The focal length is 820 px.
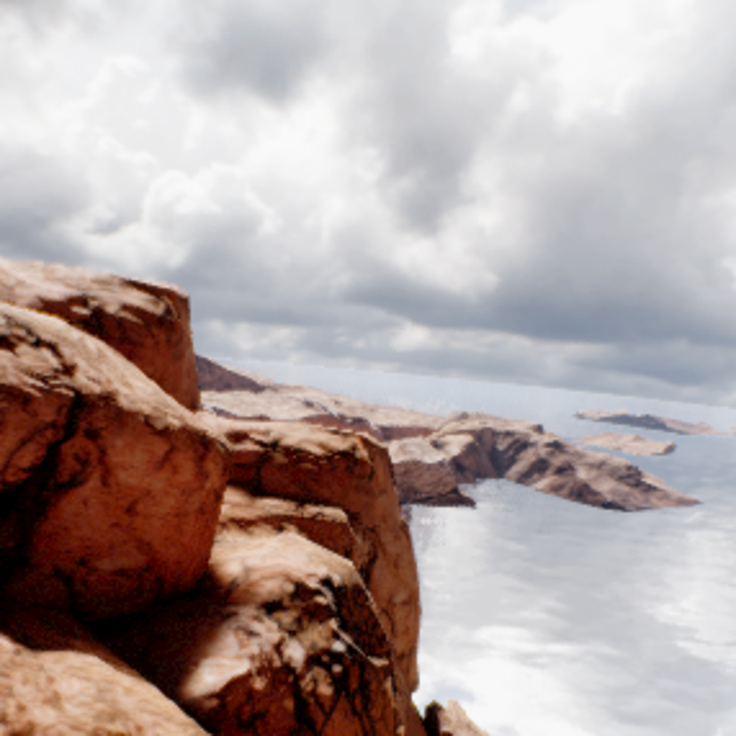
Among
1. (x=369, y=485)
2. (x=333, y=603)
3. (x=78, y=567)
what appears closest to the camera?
(x=78, y=567)

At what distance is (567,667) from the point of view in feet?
226

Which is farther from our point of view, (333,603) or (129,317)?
(129,317)

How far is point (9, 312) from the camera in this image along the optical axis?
1343 inches

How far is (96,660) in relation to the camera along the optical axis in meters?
26.4

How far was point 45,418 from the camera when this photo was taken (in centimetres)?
3111

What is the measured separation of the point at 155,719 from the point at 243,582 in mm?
11719

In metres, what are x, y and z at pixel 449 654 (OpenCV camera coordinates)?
(7.07, 25.18, 68.94)

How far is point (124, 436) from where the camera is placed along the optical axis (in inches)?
1344

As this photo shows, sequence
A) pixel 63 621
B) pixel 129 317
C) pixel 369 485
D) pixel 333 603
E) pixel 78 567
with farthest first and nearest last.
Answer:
pixel 369 485, pixel 129 317, pixel 333 603, pixel 78 567, pixel 63 621

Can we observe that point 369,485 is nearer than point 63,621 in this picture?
No

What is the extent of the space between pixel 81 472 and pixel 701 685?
191 ft

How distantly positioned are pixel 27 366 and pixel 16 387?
162cm

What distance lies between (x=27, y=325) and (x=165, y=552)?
11.0 m

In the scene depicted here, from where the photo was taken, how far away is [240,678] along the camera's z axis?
96.3 ft

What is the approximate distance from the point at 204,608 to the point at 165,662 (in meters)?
3.91

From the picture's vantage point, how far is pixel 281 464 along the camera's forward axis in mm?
54666

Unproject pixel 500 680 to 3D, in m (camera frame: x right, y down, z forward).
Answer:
(10.88, 25.77, 64.62)

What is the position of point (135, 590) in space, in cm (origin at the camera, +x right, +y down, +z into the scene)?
(-1020, 976, 3435)

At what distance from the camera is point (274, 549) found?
39932 mm

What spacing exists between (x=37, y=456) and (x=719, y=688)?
6139 centimetres

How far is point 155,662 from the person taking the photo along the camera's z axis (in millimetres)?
31507

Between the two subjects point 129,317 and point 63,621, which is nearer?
point 63,621
